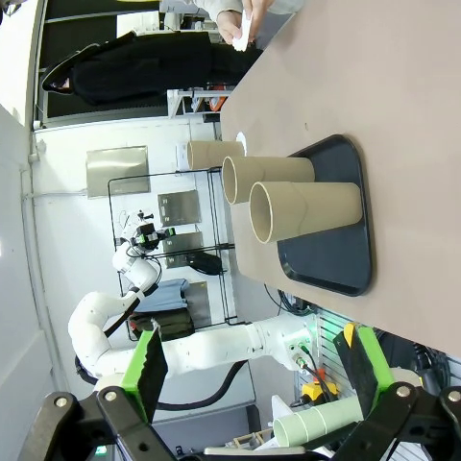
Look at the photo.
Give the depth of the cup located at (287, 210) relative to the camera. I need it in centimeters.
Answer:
45.1 cm.
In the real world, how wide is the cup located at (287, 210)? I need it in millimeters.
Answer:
71 mm, roughly.
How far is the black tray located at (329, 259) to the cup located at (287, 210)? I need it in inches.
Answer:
About 8.3 in apart.
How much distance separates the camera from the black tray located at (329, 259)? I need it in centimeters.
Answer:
62.5 cm from the camera.
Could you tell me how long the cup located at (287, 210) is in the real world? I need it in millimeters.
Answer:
Somewhere around 168 mm.
